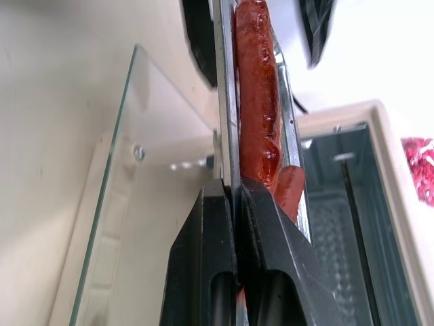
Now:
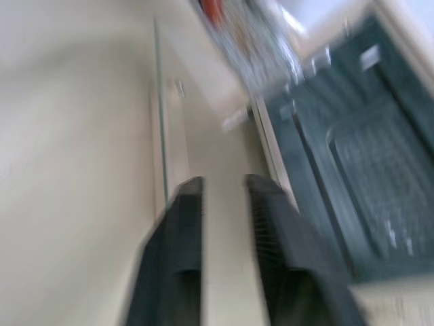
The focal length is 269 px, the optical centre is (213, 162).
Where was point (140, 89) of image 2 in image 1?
[85, 120]
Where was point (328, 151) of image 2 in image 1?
hidden
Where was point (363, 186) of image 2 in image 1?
hidden
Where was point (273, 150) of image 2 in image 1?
hidden
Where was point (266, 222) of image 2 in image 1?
on the gripper
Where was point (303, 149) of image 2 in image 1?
hidden
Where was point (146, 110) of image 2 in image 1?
[84, 153]
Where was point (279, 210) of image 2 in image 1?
on the gripper
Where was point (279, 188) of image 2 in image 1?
on the gripper
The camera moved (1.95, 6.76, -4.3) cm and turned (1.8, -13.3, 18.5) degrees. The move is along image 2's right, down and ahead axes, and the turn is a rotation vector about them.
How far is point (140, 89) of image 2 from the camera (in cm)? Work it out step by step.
In image 1: (85, 120)
Lens distortion: small
With the camera's turn undone = (85, 120) rotated by (-1.8, 13.3, -18.5) degrees = (150, 161)
Shift in y = 161 - 89 = 72 px
Pixels from centre = 161 - 162 = -1 px
Depth = (focal length · move down - pixels from centre · move ahead) / shift = (269 · 6.76 - (-1) · (-4.3)) / 72 = (1818.44 - 4.3) / 72 = 1814.14 / 72 = 25.2 cm
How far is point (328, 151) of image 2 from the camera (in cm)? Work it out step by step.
In image 1: hidden, so can't triangulate
Depth ≈ 36.6 cm
